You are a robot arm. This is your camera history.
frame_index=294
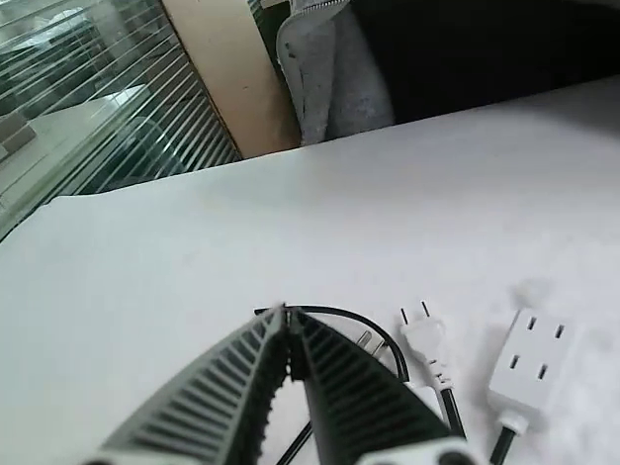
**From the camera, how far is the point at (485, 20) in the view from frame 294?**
34.9 cm

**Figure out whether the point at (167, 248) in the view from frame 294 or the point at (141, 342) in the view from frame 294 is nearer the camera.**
the point at (141, 342) in the view from frame 294

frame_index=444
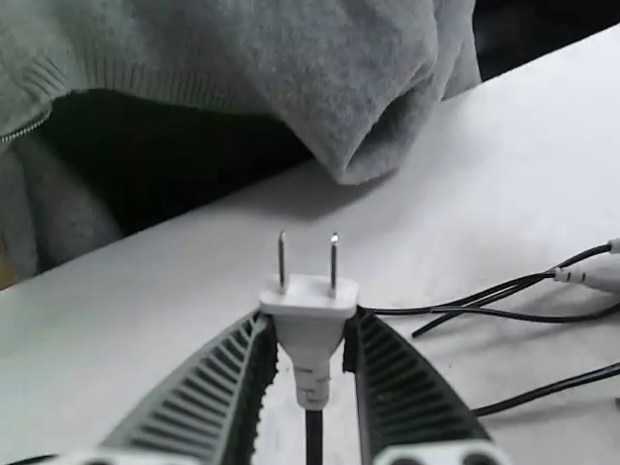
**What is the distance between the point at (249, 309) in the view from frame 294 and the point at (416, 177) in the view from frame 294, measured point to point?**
14.5 cm

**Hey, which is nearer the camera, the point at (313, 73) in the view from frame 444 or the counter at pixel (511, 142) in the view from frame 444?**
the point at (313, 73) in the view from frame 444

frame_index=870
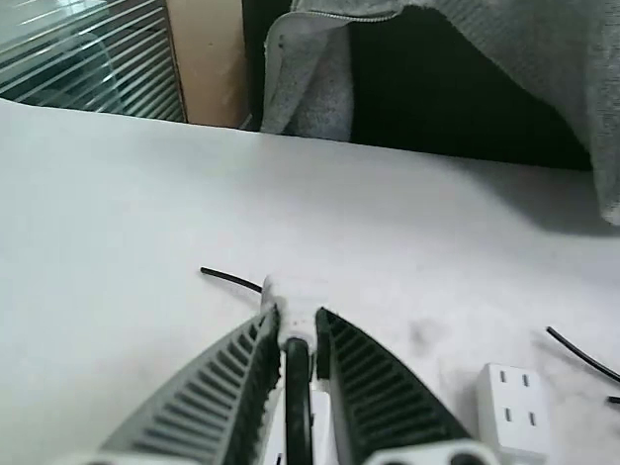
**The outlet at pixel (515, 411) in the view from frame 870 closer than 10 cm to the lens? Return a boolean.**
false

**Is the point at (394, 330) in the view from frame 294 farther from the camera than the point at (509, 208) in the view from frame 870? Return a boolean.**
false

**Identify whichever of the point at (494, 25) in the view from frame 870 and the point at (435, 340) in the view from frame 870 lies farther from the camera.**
the point at (494, 25) in the view from frame 870

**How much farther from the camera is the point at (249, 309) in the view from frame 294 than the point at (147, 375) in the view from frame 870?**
4.4 cm

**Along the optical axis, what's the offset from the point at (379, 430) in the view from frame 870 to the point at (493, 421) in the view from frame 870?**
12.1 cm

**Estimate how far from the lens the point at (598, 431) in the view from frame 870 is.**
22.6 cm

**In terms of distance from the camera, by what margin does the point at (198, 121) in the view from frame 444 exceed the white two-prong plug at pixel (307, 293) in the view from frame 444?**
27.7 cm

